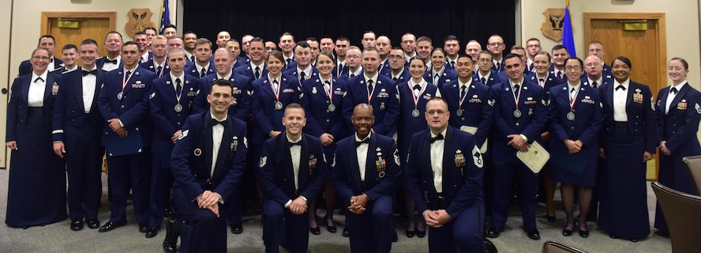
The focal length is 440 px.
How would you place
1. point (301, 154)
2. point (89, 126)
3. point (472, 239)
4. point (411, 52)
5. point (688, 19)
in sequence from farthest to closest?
point (688, 19), point (411, 52), point (89, 126), point (301, 154), point (472, 239)

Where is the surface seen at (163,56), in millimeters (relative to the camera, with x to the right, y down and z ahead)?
(-1928, -721, 4562)

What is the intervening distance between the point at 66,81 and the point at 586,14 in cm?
720

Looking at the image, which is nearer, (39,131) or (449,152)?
(449,152)

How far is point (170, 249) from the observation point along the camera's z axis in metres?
3.43

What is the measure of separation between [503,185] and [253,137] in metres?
2.35

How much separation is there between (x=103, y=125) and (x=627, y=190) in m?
4.86

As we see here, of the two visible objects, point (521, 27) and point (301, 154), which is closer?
point (301, 154)

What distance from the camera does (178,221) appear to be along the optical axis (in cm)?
338

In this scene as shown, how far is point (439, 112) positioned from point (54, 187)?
3663mm

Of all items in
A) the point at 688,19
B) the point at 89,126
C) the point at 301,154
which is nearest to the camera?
the point at 301,154

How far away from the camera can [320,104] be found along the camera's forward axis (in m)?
4.09

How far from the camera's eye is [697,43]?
7020 mm

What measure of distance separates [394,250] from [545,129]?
1.99 metres

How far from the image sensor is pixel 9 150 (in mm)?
7309

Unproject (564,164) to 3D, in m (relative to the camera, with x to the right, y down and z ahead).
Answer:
(1.96, 0.34, 4.06)

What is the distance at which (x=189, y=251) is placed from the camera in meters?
2.97

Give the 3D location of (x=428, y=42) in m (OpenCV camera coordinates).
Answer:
(0.92, -0.99, 5.23)

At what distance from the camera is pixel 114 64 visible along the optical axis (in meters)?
4.82

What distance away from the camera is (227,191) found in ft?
10.3

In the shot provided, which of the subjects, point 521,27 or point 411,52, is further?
point 521,27

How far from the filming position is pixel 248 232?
13.1 ft

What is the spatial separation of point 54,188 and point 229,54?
6.85ft
